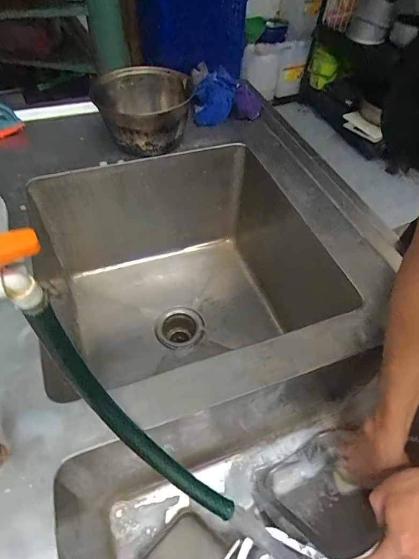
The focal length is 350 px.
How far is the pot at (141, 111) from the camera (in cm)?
72.6
